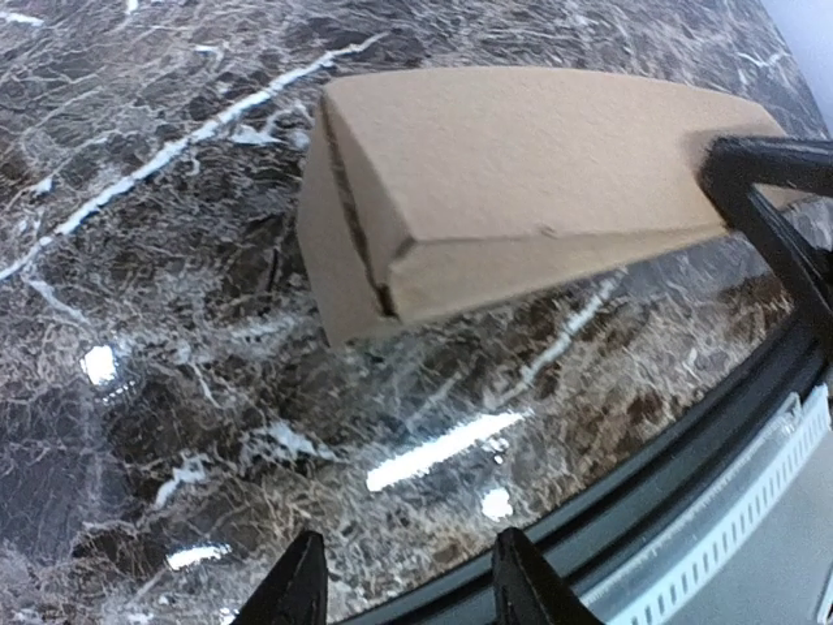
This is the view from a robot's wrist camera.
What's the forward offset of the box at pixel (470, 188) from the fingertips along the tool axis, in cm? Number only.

2.0

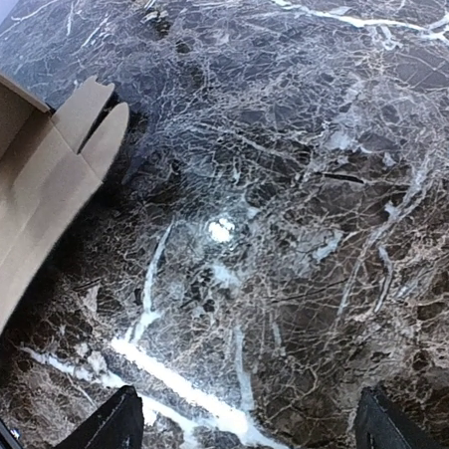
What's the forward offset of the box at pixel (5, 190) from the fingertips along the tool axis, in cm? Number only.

14.8

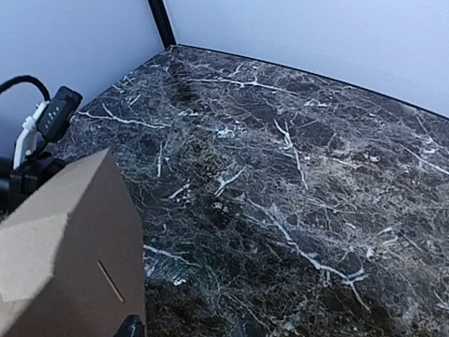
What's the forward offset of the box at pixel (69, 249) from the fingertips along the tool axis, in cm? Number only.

4.7

